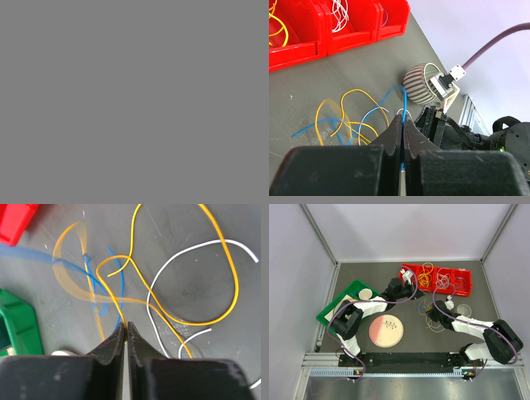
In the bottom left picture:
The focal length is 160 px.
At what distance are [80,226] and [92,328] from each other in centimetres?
14.3

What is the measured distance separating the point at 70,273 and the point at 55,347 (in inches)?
8.14

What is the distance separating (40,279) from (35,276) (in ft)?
0.077

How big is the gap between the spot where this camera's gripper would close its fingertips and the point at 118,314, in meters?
0.054

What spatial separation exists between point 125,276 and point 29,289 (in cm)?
28.8

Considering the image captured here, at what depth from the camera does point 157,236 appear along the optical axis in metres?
0.140

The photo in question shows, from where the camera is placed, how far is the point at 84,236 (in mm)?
198

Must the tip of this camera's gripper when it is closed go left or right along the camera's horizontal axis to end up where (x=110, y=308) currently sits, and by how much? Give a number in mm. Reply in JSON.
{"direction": "left", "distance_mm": 22}

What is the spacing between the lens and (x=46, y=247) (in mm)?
264

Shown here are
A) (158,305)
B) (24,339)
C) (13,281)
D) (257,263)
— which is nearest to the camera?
(257,263)

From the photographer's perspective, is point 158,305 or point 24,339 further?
point 24,339

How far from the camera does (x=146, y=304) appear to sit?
0.168 meters

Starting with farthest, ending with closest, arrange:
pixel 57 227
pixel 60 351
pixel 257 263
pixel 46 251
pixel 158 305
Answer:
pixel 60 351 → pixel 46 251 → pixel 57 227 → pixel 158 305 → pixel 257 263

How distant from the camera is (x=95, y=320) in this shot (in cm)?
23.5

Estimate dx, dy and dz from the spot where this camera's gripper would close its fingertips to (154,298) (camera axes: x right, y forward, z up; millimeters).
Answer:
(28, 12, 25)

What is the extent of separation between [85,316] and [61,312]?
7.3 cm

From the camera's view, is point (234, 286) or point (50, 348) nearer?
point (234, 286)

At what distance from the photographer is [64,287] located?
0.264 m

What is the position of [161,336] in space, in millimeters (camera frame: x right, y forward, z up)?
(33, 169, -35)

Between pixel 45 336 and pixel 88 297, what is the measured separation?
23.0cm

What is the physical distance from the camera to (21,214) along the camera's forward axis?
211 millimetres

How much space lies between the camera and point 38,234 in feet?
0.880

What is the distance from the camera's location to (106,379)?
0.143 ft

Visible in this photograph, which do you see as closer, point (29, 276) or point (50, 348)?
point (29, 276)

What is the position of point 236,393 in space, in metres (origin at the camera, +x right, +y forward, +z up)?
(0.020, 0.029, -0.017)

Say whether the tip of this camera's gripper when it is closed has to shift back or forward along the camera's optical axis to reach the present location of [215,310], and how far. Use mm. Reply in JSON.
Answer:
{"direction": "back", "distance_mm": 21}

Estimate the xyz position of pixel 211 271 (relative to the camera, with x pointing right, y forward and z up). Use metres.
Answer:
(0.062, 0.121, 0.024)
